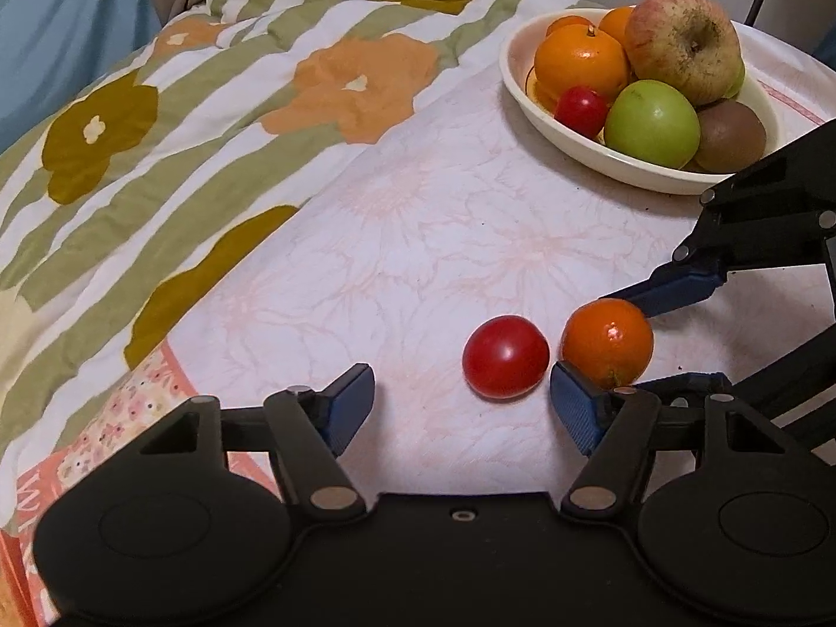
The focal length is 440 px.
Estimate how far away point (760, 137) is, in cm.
21.5
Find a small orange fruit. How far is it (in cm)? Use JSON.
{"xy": [607, 340], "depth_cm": 15.2}
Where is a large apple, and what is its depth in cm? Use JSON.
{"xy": [683, 42], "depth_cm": 19.2}
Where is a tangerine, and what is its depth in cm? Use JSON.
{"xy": [614, 23], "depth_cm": 26.3}
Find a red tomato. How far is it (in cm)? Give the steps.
Location: (506, 358)
Opposite edges: (468, 382), (540, 333)
Span in the image = √((540 − 468)² + (382 − 333)²) = 87 px
Physical span ≈ 3.3 cm
Depth = focal length × physical span / span in the image = 440 × 3.3 / 87 = 16.7 cm
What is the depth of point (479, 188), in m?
0.232
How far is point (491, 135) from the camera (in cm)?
25.6
